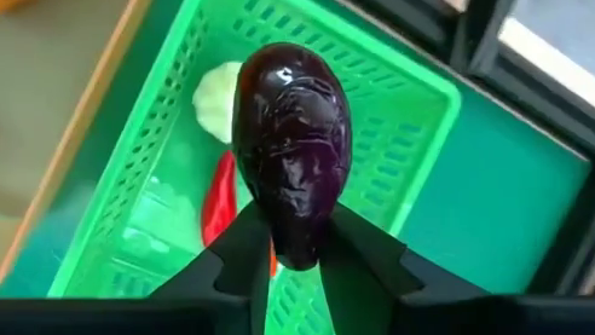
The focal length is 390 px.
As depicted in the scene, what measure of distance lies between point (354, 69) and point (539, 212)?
17.0 cm

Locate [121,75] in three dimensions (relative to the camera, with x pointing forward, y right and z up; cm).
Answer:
(17.5, -8.2, 4.3)

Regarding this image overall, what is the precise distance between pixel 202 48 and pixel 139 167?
6.2cm

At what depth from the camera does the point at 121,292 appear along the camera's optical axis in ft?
0.565

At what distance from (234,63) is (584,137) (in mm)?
208

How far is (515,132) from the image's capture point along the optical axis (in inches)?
9.65

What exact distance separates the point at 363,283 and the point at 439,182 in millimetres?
174

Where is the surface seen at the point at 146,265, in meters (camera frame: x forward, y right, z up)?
(0.190, -0.074, -0.048)

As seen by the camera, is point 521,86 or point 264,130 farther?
point 521,86

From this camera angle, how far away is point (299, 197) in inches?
3.47

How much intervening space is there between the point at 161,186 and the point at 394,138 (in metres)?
0.112

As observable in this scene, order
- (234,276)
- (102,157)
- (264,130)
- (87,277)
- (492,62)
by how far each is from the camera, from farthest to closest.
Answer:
(492,62)
(102,157)
(87,277)
(264,130)
(234,276)

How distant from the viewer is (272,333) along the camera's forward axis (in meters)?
0.198

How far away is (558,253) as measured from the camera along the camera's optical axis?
10.42 inches

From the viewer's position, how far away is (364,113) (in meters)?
0.204

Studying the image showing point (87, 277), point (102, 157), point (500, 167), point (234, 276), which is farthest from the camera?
point (500, 167)

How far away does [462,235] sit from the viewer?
248mm

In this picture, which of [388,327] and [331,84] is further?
[331,84]

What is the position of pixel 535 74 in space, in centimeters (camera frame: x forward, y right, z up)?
(22.2, 12.8, 5.1)

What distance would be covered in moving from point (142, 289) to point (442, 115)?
0.506 feet

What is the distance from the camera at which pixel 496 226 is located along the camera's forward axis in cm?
25.4

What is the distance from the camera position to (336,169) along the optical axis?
9.0 cm

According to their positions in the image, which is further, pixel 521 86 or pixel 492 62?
pixel 521 86
